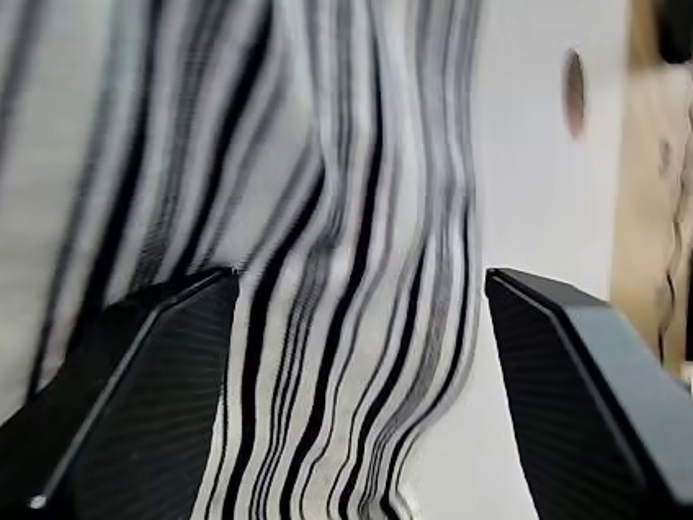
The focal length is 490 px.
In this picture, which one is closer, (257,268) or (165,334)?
(165,334)

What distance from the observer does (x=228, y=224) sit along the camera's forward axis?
0.098 meters

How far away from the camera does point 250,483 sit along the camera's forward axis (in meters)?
0.119

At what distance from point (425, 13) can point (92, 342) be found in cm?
11.9

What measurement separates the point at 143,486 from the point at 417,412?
0.343 feet

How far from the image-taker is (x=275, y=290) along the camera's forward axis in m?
0.111

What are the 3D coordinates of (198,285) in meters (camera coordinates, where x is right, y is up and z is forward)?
(-0.026, -0.004, 0.089)

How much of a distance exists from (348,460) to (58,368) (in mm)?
87

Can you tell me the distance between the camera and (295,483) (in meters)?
0.127

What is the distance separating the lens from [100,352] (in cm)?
7.1

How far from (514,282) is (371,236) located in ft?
0.170

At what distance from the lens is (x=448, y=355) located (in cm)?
16.5

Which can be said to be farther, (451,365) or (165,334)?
(451,365)

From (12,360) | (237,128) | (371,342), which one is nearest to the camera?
(12,360)

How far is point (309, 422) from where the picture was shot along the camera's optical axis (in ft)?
0.421

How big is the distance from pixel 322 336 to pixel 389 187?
0.143 feet

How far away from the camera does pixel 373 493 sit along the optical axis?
0.146m

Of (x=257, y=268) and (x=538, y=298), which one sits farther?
(x=257, y=268)

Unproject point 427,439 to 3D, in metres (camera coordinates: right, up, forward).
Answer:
(0.027, -0.059, 0.163)

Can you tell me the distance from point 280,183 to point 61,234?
4.3 cm

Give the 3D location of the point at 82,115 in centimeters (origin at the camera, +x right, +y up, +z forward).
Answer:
(-4.0, 2.2, 7.8)

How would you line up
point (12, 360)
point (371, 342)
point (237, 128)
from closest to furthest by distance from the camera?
point (12, 360) → point (237, 128) → point (371, 342)

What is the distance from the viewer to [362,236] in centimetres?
12.9
